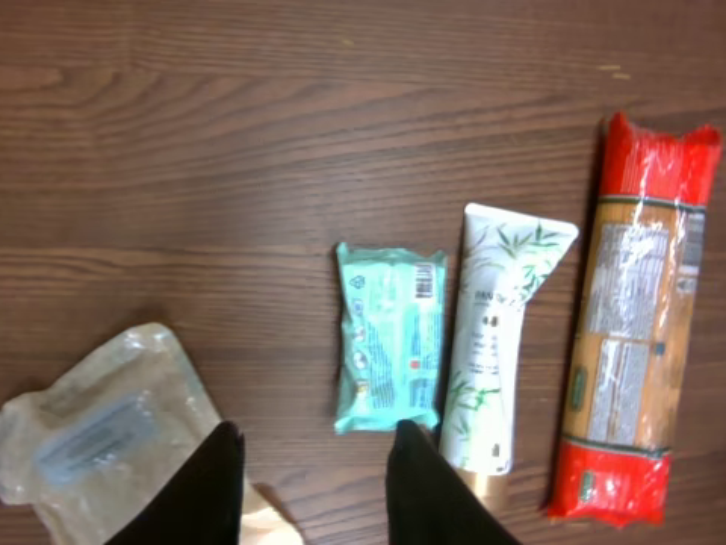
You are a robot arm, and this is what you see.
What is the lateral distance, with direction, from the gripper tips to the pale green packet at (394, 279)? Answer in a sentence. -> Laterally, the pale green packet at (394, 279) lies away from the gripper tips by 5.9 cm to the right.
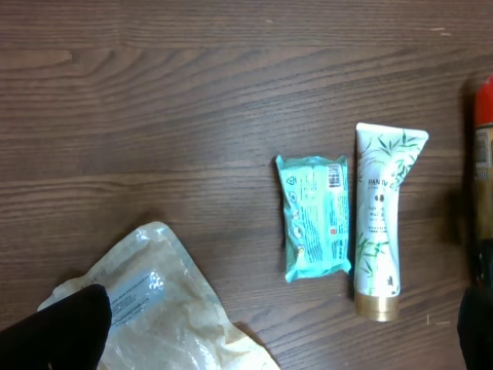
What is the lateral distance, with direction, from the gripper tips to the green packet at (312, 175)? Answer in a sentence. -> Laterally, the green packet at (312, 175) lies away from the gripper tips by 3.5 cm to the right.
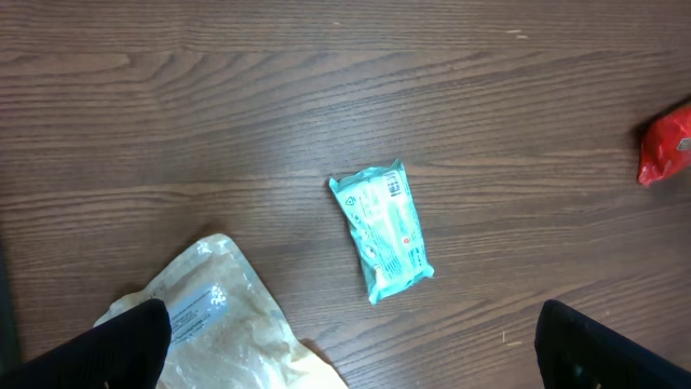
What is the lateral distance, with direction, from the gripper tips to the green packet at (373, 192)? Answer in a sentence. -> Laterally, the green packet at (373, 192) lies away from the gripper tips by 2.5 cm to the right.
